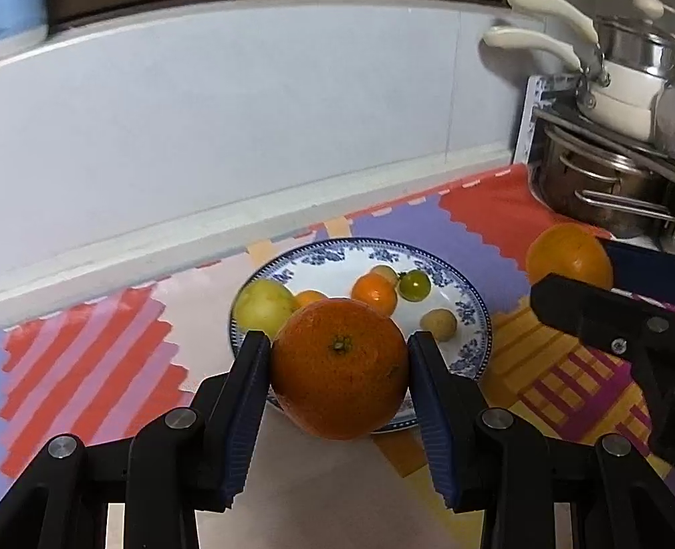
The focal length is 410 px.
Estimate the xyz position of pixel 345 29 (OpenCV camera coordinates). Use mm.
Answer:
(8, -228, 336)

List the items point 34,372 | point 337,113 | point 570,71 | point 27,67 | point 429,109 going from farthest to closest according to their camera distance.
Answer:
point 570,71 > point 429,109 > point 337,113 > point 34,372 > point 27,67

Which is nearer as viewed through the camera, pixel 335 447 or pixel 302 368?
pixel 302 368

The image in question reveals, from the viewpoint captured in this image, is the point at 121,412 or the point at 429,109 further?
the point at 429,109

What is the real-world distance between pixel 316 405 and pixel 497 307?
30.8 cm

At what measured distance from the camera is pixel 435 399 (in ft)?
0.28

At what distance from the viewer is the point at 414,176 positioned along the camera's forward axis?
474mm

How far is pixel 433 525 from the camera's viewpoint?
0.21 meters

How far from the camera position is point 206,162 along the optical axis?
350 millimetres

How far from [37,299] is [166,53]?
0.832 feet

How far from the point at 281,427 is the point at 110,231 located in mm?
233

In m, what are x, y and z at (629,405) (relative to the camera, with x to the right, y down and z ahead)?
(0.240, 0.115, 0.266)

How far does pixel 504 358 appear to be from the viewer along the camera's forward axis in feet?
1.04

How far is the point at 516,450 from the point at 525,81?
57.9cm

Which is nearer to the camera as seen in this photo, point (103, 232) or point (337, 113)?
point (103, 232)

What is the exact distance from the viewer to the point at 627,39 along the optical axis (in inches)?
13.51

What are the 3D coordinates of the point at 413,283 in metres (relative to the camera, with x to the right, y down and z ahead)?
(0.066, 0.009, 0.356)

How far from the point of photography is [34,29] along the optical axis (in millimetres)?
215

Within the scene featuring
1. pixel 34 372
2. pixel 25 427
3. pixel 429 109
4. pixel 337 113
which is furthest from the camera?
pixel 429 109

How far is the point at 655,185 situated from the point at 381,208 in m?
0.35

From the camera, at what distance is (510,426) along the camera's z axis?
7.2 centimetres

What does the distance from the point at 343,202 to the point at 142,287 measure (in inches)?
8.96

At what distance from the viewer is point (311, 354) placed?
0.10 metres
